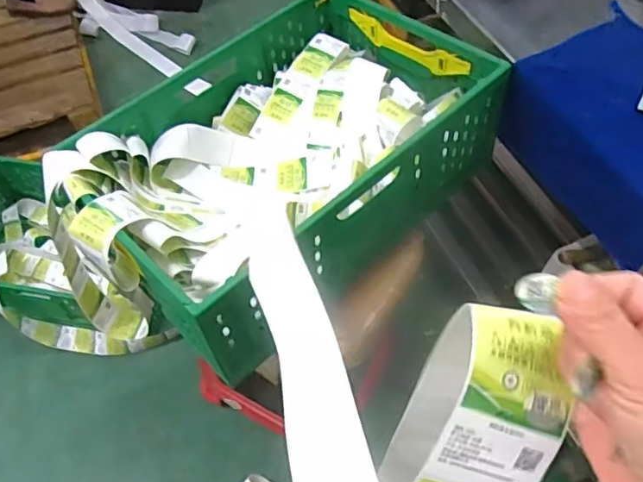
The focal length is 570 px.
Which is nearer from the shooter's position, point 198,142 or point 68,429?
point 198,142

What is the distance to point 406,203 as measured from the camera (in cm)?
88.6

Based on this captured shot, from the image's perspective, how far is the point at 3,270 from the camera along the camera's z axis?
1.718 meters

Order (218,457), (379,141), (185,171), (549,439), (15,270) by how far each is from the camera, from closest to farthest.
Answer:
(549,439), (379,141), (185,171), (218,457), (15,270)

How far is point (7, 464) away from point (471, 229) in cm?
139.3

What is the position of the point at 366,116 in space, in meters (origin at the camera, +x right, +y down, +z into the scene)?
(0.072, -0.204, 0.941)

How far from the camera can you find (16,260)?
1.823 metres

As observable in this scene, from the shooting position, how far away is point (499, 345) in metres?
0.290

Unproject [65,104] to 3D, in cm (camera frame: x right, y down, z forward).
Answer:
(-96.7, -51.4, 209.6)

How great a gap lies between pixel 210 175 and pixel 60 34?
6.191 feet

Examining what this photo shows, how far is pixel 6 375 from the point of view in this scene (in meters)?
1.701

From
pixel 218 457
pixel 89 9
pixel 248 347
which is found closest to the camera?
pixel 248 347

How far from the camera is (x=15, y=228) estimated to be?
1967 mm

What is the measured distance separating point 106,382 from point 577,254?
1.250 m

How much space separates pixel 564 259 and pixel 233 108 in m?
0.719

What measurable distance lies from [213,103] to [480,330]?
83.5cm

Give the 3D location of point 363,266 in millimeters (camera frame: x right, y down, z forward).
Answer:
(65, 39, 900)

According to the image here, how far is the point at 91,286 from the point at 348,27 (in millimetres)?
686

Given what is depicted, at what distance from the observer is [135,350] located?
1.608m

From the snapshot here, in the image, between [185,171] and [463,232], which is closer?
[185,171]

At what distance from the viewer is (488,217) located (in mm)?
1501

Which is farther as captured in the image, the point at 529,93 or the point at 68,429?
the point at 68,429

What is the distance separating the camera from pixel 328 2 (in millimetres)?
1062
